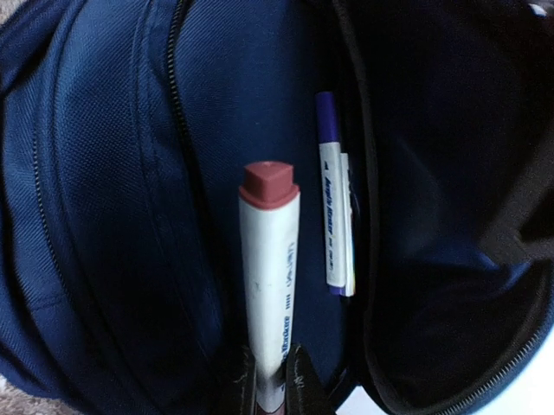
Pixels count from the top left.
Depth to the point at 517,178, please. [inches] about 2.4 inches
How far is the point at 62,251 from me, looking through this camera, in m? about 0.089 metres
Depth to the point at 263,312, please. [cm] about 7.3 centimetres
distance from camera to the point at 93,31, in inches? about 3.1 inches
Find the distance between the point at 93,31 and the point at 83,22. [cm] about 0.5 centimetres
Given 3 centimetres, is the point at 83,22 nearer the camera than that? nope
